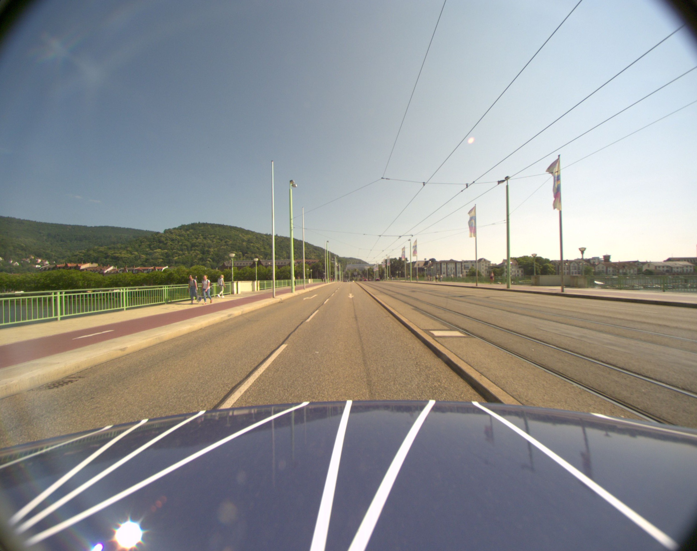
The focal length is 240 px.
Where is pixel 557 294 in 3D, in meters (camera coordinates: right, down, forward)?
(14.85, 1.16, 17.50)

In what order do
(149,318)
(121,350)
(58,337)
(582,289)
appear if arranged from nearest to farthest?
(121,350), (58,337), (149,318), (582,289)

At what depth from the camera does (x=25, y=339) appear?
21.5ft

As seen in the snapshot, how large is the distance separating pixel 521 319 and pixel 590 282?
734 inches

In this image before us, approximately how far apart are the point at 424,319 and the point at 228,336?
6.38 m

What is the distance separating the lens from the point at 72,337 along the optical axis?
6749mm

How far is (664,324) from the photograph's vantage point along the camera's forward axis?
7.66 m

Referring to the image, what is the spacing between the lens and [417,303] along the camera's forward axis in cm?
1369

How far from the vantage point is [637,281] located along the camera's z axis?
17.1 m

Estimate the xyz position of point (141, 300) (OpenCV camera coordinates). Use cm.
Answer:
(-1015, 105, 1190)

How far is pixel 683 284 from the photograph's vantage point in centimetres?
1473

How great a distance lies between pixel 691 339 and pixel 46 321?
18.0 meters

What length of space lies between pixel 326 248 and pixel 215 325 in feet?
158

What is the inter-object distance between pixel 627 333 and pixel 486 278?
107 feet

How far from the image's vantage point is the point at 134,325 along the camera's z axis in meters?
8.38

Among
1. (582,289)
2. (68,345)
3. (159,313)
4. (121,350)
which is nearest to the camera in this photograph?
(121,350)

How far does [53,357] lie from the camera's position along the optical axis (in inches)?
198

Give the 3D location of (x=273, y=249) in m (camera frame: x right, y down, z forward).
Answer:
(-5.50, -2.08, 17.59)

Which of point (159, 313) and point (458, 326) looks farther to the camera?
point (159, 313)

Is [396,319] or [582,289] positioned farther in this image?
[582,289]

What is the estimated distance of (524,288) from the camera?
2388 cm

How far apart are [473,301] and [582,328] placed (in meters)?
7.06
